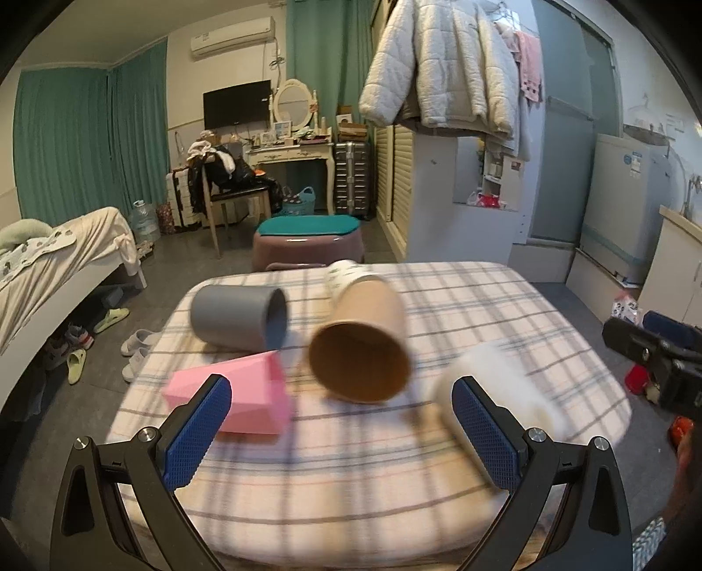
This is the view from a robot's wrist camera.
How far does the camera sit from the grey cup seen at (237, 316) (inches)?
9.8 in.
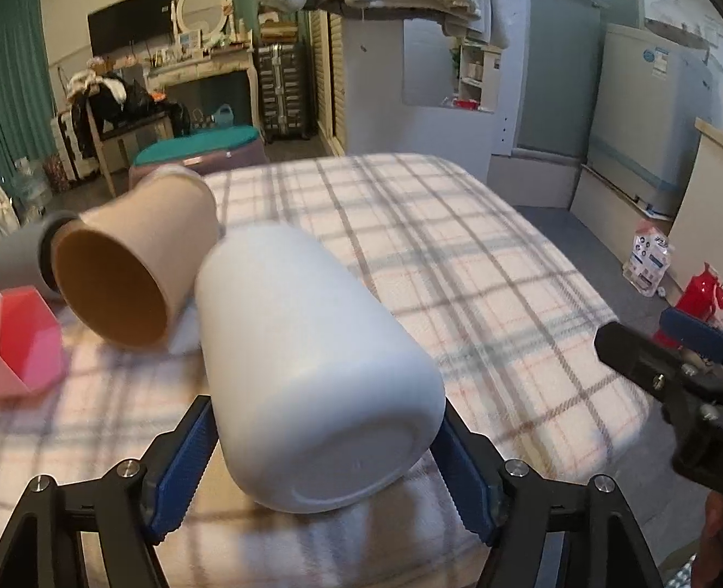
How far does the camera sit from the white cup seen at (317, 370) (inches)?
2.9 in.
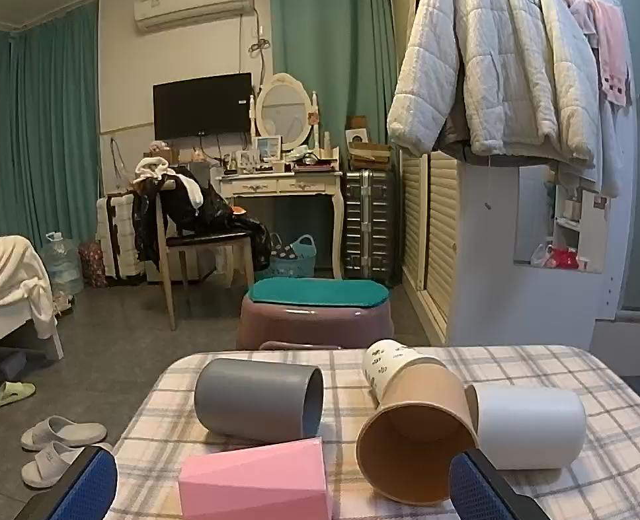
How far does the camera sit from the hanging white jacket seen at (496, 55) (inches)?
37.1 in.
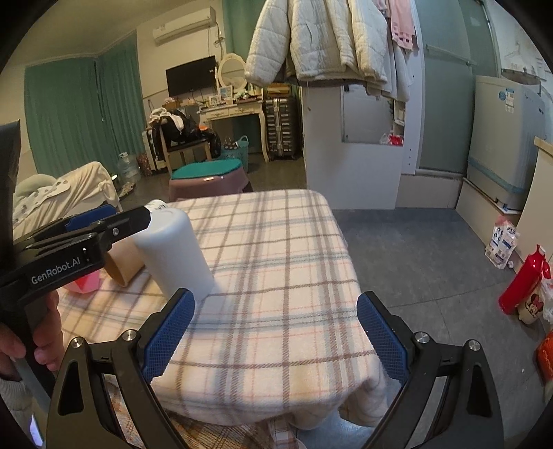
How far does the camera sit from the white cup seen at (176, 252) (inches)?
7.6 in.
